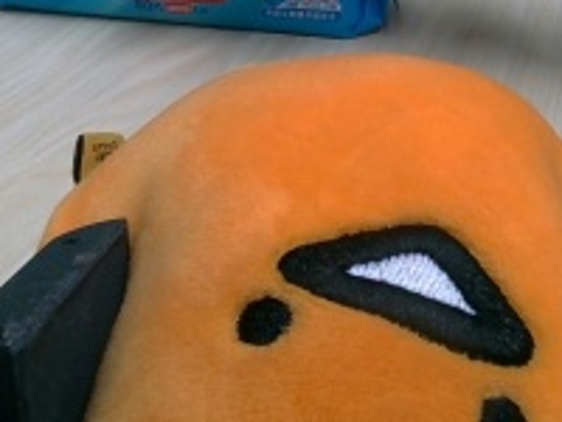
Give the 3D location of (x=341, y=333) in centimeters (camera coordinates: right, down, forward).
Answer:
(0.7, 1.4, 7.2)

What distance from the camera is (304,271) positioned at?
3.03 inches

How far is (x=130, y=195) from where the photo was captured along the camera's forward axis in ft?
0.322

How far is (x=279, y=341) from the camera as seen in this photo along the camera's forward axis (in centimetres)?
7.2

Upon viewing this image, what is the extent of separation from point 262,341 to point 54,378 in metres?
0.024

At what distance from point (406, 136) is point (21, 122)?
20.0 cm

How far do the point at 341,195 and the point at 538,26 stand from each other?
0.320m

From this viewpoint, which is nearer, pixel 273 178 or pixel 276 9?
pixel 273 178

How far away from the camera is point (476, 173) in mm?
83

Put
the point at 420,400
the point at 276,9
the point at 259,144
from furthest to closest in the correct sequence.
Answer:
1. the point at 276,9
2. the point at 259,144
3. the point at 420,400

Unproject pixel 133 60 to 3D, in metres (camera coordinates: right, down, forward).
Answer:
(-0.068, -0.070, 0.288)

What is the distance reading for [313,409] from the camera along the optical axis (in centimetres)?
6.7

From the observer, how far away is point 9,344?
0.062 meters

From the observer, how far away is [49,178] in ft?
0.736

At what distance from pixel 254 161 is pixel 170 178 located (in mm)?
15

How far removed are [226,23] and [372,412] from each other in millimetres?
273

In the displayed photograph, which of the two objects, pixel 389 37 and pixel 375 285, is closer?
pixel 375 285

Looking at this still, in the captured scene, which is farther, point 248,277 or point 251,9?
point 251,9

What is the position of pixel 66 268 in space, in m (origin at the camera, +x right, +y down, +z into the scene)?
(-0.027, 0.007, 0.078)

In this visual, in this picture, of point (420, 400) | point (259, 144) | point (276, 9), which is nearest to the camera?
point (420, 400)

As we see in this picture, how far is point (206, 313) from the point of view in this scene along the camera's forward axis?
0.076 m

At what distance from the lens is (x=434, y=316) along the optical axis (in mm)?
73
